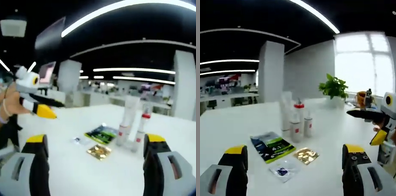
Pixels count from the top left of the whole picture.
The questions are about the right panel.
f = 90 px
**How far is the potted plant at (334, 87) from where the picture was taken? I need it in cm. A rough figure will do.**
95 centimeters.

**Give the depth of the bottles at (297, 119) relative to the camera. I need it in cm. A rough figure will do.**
32 centimeters.

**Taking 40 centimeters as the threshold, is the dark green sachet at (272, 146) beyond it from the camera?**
No.

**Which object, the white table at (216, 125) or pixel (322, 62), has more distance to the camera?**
Pixel (322, 62).

